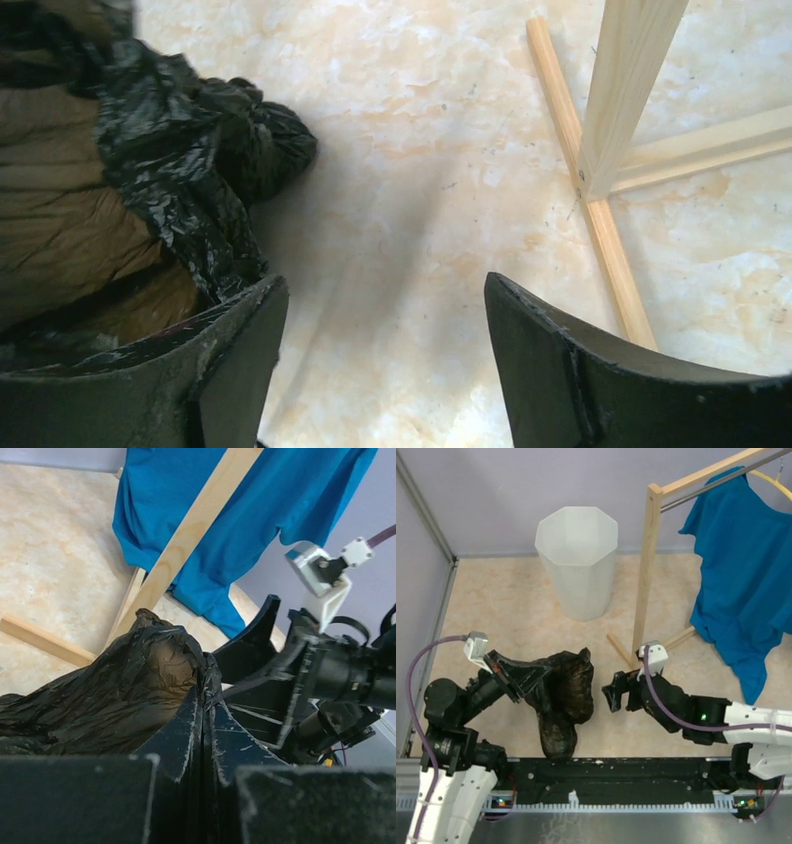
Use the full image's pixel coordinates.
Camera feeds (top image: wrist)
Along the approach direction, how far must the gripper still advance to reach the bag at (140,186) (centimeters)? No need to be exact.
3 centimeters

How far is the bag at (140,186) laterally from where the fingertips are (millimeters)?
Left 97 millimeters

